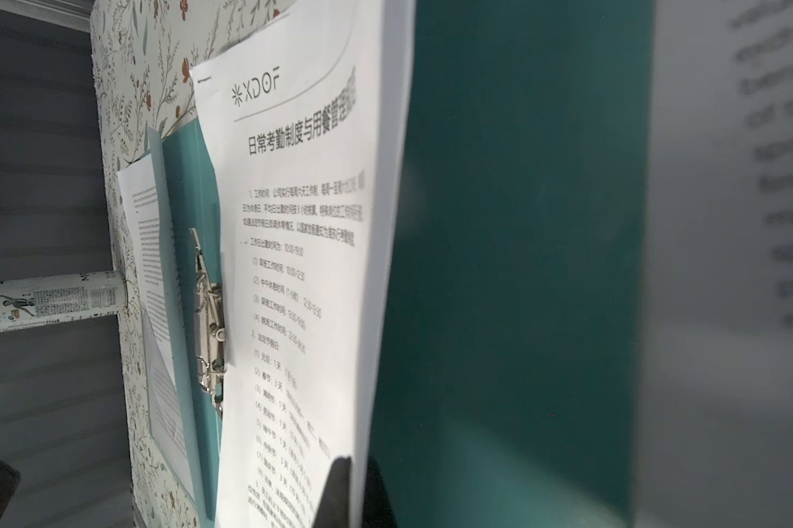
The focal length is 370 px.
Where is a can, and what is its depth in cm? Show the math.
Pixel: (52, 300)
Opposite edges: (47, 277), (53, 323)
Size in the image = sqrt((53 - 47)^2 + (323 - 277)^2) = 46 px
Actual size: about 5.4 cm
Distance from the camera = focal length * actual size / size in the image = 370 * 5.4 / 46 = 43.4 cm
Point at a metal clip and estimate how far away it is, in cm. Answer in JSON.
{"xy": [209, 320], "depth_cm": 23.1}
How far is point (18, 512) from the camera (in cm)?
55.2
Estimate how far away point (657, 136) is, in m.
0.072
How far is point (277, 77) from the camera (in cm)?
16.9
